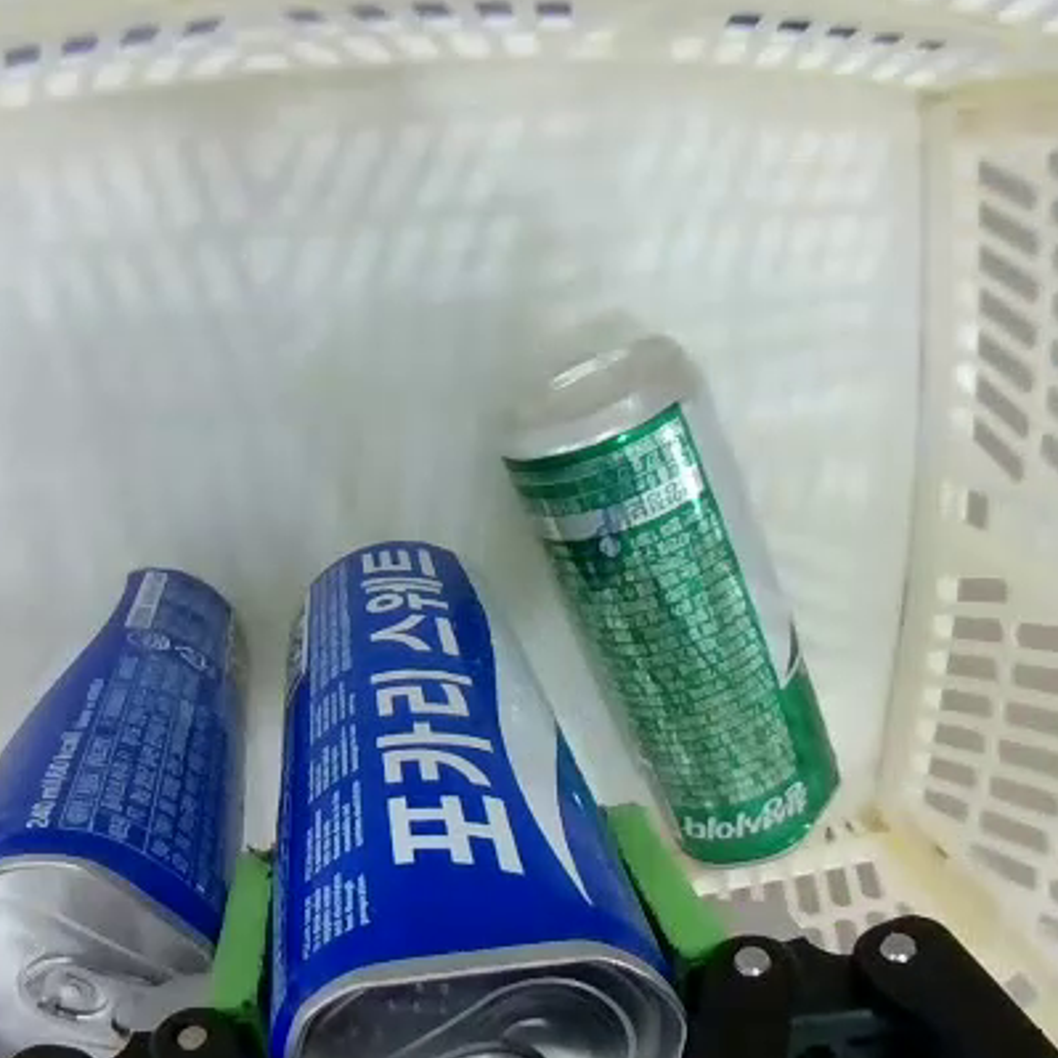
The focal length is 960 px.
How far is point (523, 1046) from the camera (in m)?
0.10
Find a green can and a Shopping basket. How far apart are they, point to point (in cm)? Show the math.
Green can: at (669, 613), depth ≈ 21.6 cm
Shopping basket: at (1043, 589), depth ≈ 21.0 cm
Difference across the image ≈ 10.3 cm
Depth difference = 21.6 − 21.0 = 0.6 cm
Straight-line distance = √(difference across the image² + depth difference²) = √(10.3² + 0.6²) = 10.3 cm
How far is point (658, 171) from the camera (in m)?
0.22
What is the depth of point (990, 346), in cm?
22.1
